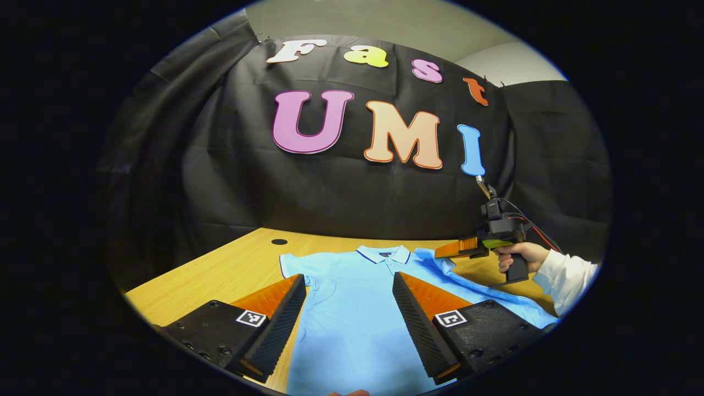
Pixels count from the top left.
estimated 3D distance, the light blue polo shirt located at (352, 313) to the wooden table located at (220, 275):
267 mm.
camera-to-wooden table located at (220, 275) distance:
250 mm.
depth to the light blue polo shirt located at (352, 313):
218 mm.
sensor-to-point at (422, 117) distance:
610 mm.
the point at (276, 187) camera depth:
618 mm.
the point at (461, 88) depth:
597 mm.
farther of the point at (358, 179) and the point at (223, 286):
The point at (358, 179).
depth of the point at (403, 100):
600 mm.
